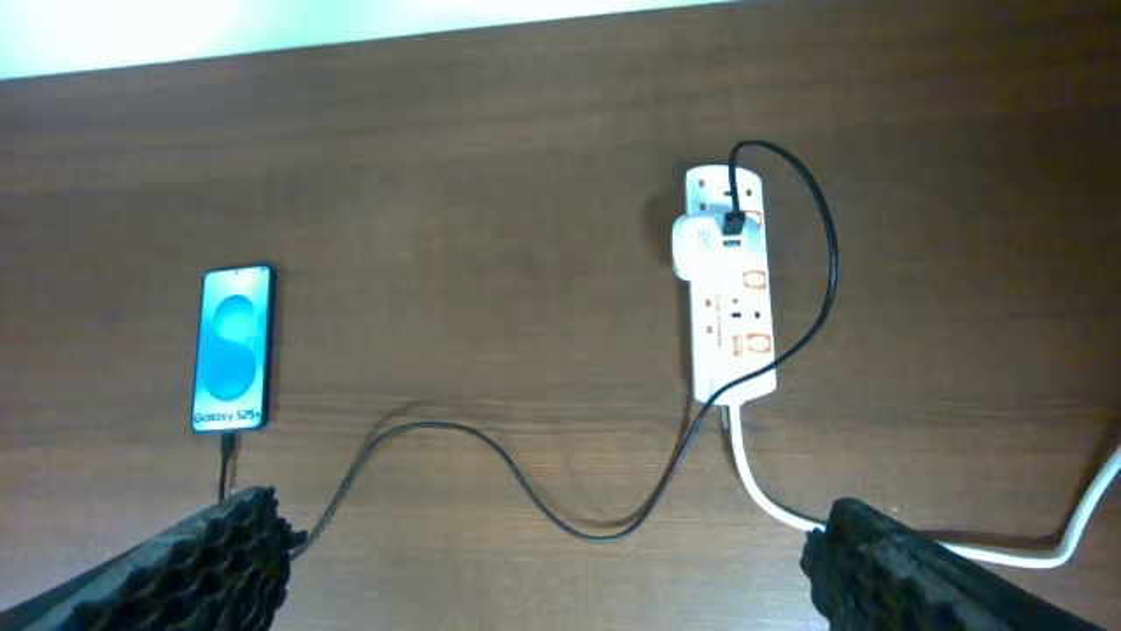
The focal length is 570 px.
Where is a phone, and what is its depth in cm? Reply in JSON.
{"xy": [235, 314], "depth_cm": 54.9}
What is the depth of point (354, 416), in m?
0.519
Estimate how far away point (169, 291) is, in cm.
57.4
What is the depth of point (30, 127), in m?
0.648
